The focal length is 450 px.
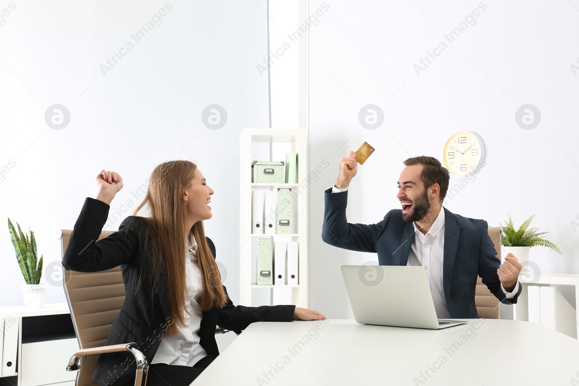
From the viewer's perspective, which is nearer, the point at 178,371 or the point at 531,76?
the point at 178,371

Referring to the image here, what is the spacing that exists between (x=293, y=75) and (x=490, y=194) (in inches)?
80.3

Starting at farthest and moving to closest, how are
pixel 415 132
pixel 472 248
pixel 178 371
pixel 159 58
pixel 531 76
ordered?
pixel 159 58
pixel 415 132
pixel 531 76
pixel 472 248
pixel 178 371

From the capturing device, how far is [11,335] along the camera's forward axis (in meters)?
2.50

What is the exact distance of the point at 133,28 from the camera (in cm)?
374

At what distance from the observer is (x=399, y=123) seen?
3.18 m

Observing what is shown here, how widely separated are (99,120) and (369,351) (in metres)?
3.13

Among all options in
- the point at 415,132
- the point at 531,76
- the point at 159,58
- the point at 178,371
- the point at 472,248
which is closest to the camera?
the point at 178,371

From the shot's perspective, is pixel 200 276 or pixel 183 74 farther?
pixel 183 74

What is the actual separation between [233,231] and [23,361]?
189 cm

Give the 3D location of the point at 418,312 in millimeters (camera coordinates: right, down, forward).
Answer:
(383, 354, 1341)

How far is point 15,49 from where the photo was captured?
130 inches

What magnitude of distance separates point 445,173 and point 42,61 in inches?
117

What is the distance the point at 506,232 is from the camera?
2339mm

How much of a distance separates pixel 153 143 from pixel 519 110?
271 centimetres

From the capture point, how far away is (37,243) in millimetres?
3228

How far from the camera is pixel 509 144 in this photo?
2.52 meters

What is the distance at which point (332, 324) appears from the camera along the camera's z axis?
150 centimetres

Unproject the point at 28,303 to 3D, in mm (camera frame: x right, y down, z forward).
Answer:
(-1585, 668, 2759)

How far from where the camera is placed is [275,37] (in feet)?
14.0

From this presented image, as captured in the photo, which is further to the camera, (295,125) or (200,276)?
(295,125)

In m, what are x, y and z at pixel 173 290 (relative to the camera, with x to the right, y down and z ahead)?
(-0.41, 0.35, 1.62)

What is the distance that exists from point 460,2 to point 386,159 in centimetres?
111
